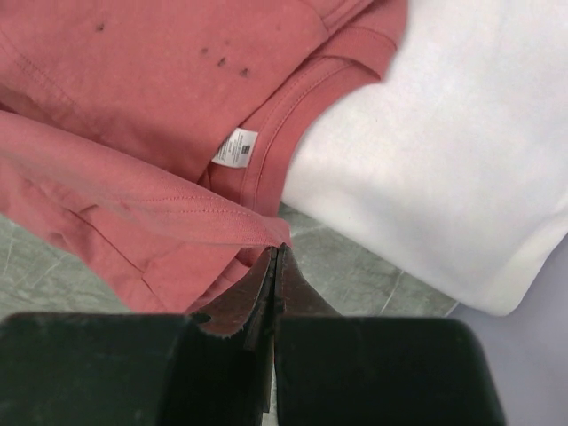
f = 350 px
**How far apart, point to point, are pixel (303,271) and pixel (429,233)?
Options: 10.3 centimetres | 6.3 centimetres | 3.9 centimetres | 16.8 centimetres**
10.3 centimetres

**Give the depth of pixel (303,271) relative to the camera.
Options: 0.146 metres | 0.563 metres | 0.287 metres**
0.287 metres

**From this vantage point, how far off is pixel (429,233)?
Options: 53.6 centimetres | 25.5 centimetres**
25.5 centimetres

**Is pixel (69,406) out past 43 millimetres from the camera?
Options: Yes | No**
No

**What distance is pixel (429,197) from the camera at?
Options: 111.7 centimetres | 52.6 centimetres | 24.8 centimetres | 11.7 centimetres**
24.8 centimetres

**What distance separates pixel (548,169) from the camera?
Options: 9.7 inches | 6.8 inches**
9.7 inches

